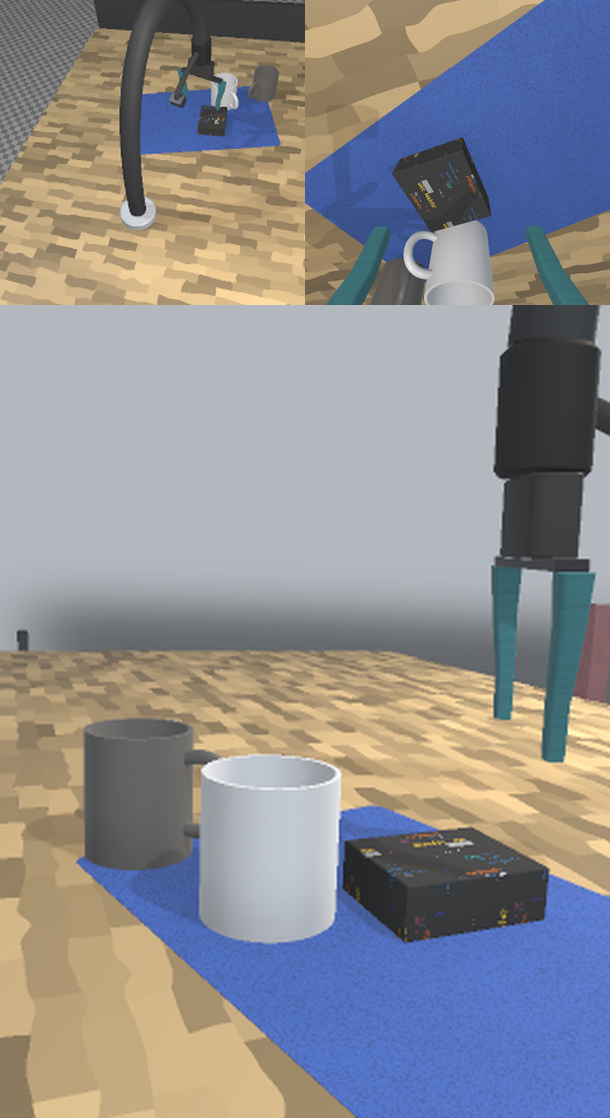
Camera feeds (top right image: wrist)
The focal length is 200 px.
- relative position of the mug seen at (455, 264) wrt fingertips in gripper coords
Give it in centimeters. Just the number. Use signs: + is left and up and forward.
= 0.6, -10.2, 3.8
